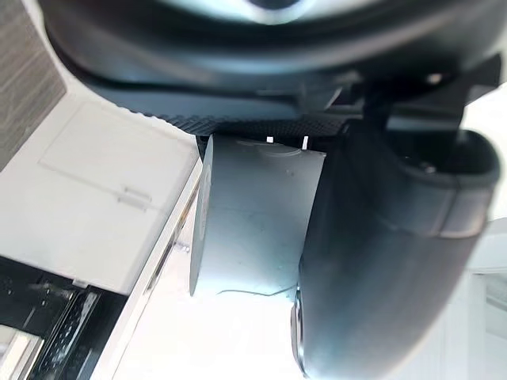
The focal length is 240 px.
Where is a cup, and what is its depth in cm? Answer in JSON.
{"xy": [254, 226], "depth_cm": 8.0}
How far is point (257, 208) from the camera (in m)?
0.081
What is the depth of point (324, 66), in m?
0.042
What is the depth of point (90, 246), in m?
1.073
